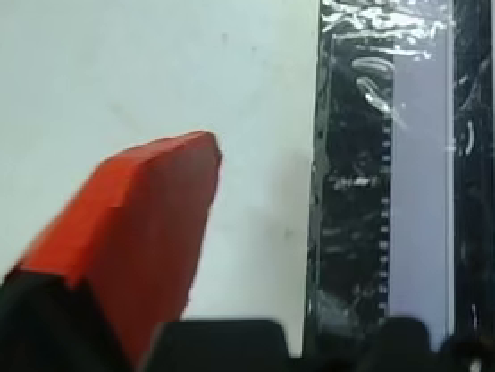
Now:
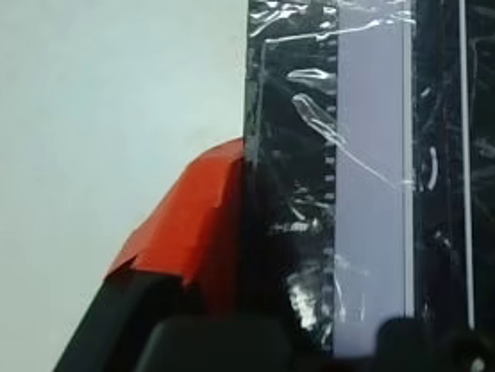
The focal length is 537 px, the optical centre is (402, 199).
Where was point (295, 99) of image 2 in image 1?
moved
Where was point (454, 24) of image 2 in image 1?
moved
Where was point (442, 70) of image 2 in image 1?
moved
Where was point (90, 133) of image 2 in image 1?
out of view
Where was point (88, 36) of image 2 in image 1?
out of view
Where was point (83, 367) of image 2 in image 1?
on the gripper
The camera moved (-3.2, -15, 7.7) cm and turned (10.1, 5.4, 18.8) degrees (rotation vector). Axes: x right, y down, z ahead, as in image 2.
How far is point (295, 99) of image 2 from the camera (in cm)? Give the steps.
Same point in image 1: it moved, so can't triangulate
Depth ≈ 10.5 cm
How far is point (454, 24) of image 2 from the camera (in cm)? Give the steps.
Same point in image 1: it moved, so can't triangulate
Depth ≈ 10.2 cm
